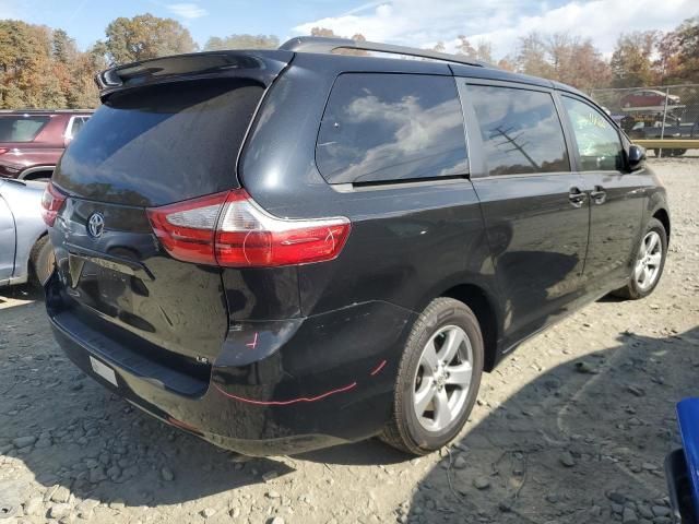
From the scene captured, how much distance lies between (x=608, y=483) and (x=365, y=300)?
1438 mm

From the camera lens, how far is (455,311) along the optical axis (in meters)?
2.54

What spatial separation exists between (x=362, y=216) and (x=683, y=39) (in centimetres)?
5846

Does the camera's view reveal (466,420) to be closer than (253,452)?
No

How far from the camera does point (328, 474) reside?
8.39 ft

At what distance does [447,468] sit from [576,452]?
656 mm

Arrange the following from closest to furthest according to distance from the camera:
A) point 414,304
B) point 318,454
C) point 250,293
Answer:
1. point 250,293
2. point 414,304
3. point 318,454

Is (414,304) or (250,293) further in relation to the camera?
(414,304)

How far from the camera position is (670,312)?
4.43 metres

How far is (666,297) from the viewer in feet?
15.8

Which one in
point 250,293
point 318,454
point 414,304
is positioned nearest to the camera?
point 250,293

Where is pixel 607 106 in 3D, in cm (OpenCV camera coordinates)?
(1114, -671, 2344)

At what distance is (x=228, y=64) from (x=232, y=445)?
57.1 inches

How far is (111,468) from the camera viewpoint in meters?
2.59

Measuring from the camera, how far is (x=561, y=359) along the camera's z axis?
3652 millimetres

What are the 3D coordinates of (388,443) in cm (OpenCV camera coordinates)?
(18, 84, 252)

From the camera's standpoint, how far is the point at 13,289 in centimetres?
538

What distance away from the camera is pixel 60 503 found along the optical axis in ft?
7.76

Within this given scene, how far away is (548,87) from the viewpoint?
3.48 m

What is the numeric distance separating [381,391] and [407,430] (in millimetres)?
316

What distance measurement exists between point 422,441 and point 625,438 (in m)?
1.11

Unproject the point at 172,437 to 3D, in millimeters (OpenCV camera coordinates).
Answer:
(-927, 916, 2840)
